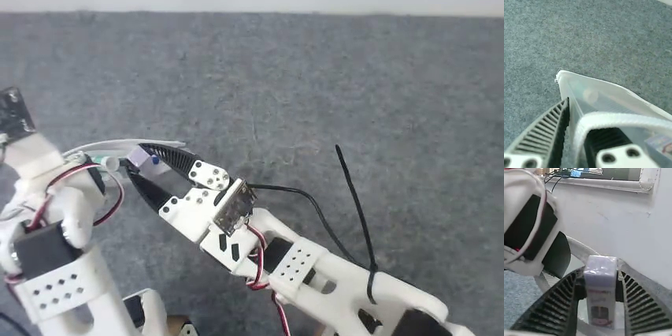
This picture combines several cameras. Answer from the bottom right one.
For my lab report, what is the width of the lavender box near (600, 300), in cm? Leave out the unit.
Answer:
1.8
Depth to the lavender box near (600, 300), please. Give it in cm. Leave out the unit.
Answer:
12.5
